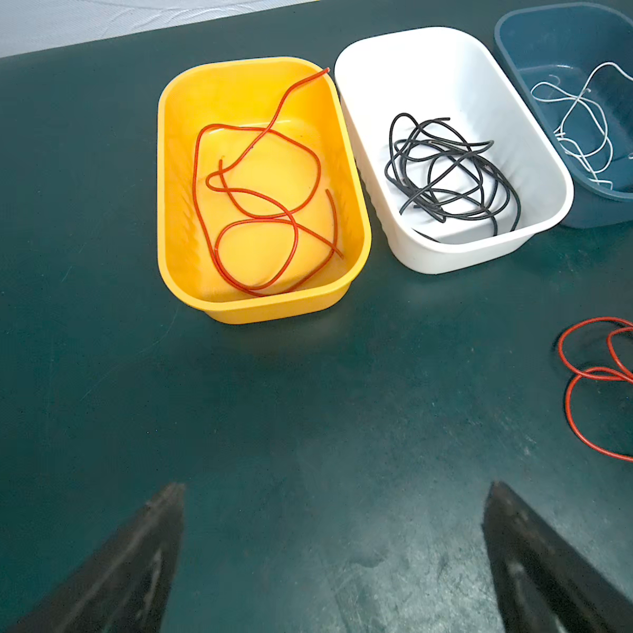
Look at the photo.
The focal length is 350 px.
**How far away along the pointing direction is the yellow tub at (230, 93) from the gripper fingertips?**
35.5 centimetres

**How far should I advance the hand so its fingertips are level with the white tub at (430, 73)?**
40.8 centimetres

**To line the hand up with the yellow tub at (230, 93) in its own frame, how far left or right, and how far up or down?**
left by 9.8 centimetres, up by 10.6 centimetres

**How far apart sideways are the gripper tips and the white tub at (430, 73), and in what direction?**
right by 12.0 centimetres

